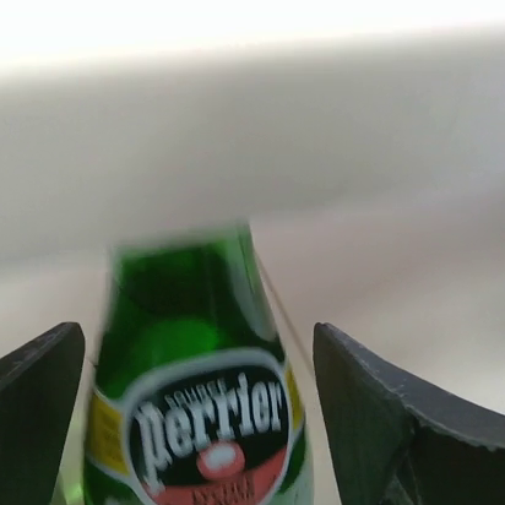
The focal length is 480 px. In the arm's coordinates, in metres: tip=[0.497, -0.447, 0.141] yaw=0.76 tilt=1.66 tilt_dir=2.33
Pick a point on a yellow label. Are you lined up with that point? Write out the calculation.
Yellow label: at (106, 421)
Where the gripper would land if it went straight down: (203, 470)
Error right in the picture ≈ -0.017 m
Error up in the picture ≈ -0.042 m (as if seen from straight overhead; perspective puts the point's pixel above the landing spot)
Picture right, in the arm's axes = (cos(yaw), sin(yaw)) = (cos(0.76), sin(0.76)) = (0.725, 0.689)
Picture up, in the arm's axes = (-sin(yaw), cos(yaw)) = (-0.689, 0.725)
Move = error right × picture right + error up × picture up = -0.017 × (0.725, 0.689) + (-0.042) × (-0.689, 0.725) = (0.017, -0.042) m
Goal = tip + move = (0.497, -0.447) + (0.017, -0.042) = (0.514, -0.489) m
Length of the move = √(0.017² + (-0.042)²) = 0.045 m
Lined up (within 0.02 m)? 0.045 ≥ 0.02, so no
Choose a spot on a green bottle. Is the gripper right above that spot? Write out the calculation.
Green bottle: at (197, 461)
Where the gripper would land if it went straight down: (203, 470)
Error right in the picture ≈ 0.002 m
Error up in the picture ≈ -0.050 m
Picture right, in the arm's axes = (cos(yaw), sin(yaw)) = (cos(0.76), sin(0.76)) = (0.725, 0.689)
Picture up, in the arm's axes = (-sin(yaw), cos(yaw)) = (-0.689, 0.725)
Move = error right × picture right + error up × picture up = 0.002 × (0.725, 0.689) + (-0.050) × (-0.689, 0.725) = (0.036, -0.035) m
Goal = tip + move = (0.497, -0.447) + (0.036, -0.035) = (0.533, -0.482) m
Length of the move = √(0.036² + (-0.035)²) = 0.050 m
Lined up (within 0.02 m)? 0.050 ≥ 0.02, so no
